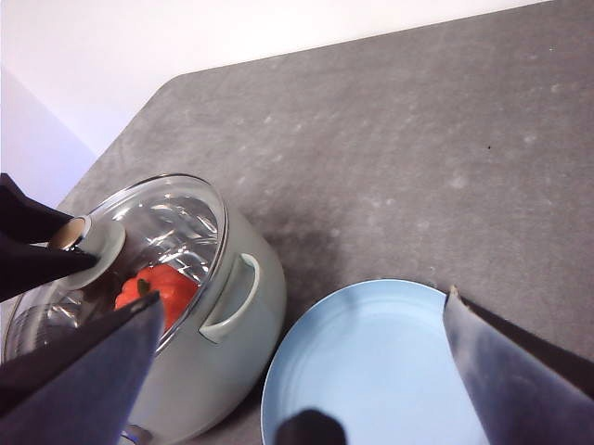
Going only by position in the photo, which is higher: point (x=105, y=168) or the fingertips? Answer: point (x=105, y=168)
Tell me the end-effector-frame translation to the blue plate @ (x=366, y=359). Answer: right 5.6 centimeters, down 17.9 centimeters, forward 18.9 centimeters
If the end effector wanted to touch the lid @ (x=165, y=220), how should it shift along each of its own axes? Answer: left 15.5 centimeters, down 9.7 centimeters, forward 32.5 centimeters
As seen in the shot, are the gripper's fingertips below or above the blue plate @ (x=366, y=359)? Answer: above
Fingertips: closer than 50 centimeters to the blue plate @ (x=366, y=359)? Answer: yes
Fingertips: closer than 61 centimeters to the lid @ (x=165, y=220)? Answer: yes
